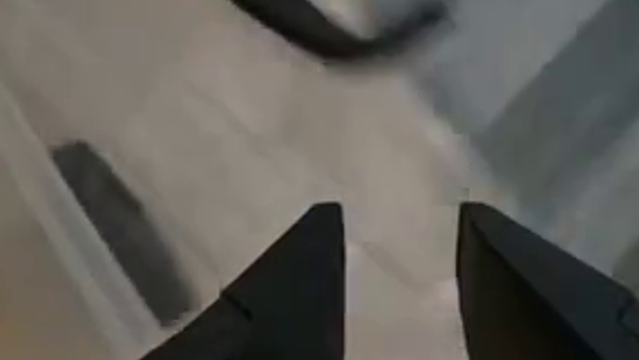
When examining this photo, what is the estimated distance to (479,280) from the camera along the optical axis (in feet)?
0.307

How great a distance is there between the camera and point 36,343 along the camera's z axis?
36.3cm

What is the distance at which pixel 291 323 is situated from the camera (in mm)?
70

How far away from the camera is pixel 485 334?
93 millimetres

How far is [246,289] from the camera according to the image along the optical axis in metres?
0.077

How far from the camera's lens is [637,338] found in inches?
2.62

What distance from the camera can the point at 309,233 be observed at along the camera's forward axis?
0.094 metres

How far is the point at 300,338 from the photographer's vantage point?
68 millimetres
